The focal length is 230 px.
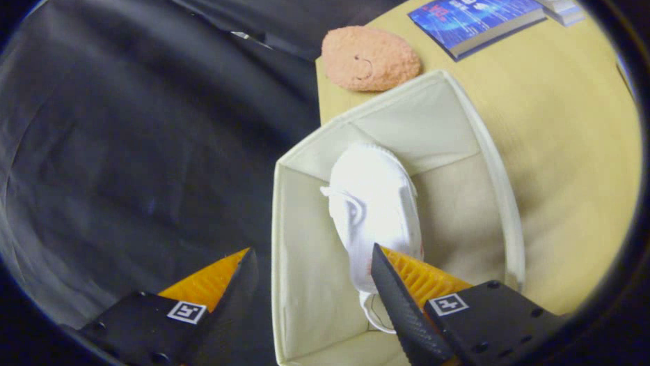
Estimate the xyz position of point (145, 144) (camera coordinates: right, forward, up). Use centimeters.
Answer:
(-33.6, 32.7, 7.5)

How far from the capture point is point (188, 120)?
40.2 centimetres

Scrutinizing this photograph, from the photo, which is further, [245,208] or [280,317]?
[245,208]

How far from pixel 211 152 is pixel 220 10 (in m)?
0.488

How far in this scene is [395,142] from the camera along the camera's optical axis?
21.5 cm

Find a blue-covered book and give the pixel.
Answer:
[477,13]

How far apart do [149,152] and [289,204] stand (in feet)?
1.051

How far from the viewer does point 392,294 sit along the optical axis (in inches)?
3.94

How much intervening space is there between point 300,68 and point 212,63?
0.292 metres

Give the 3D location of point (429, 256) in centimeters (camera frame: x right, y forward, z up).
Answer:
(13.7, 26.6, -11.3)

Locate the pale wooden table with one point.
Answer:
[566,136]

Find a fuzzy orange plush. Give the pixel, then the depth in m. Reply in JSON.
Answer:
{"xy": [370, 58], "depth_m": 0.295}

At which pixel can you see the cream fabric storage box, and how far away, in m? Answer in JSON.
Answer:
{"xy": [309, 282], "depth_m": 0.211}

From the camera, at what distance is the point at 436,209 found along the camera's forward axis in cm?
27.6

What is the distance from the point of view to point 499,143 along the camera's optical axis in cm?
22.8

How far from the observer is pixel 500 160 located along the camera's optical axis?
0.320 ft

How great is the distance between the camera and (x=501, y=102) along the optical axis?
0.226 m

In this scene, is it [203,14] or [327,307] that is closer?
[327,307]

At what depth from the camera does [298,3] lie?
0.448 metres

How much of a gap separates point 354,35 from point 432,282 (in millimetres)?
395

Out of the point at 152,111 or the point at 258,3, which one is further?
the point at 258,3
